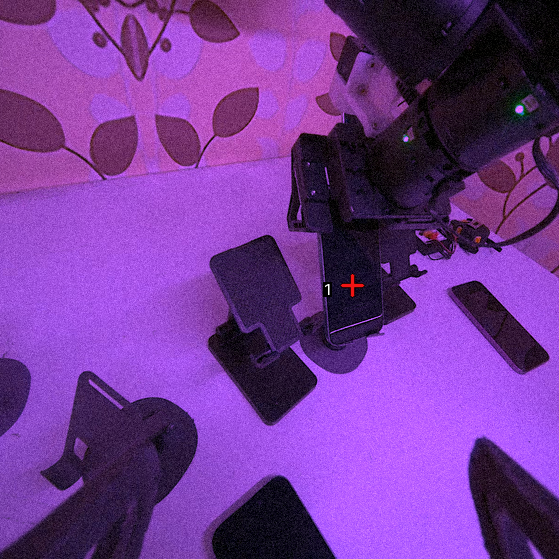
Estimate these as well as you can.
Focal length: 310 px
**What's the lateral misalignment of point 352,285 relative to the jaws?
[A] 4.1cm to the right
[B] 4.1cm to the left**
A

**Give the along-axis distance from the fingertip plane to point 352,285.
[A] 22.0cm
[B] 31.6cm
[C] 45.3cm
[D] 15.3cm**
A

